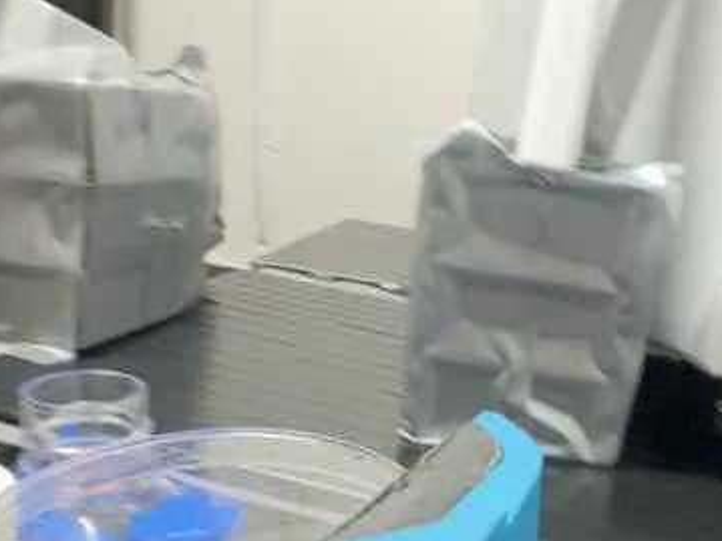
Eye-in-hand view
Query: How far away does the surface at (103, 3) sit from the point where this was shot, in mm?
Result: 1394 mm
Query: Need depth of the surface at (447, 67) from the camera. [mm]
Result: 1239 mm
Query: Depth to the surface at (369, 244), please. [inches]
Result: 29.6 in
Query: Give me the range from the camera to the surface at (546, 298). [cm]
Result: 32.2 cm
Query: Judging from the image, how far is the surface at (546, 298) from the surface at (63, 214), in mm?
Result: 207 mm
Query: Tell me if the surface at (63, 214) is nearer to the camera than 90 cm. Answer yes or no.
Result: yes
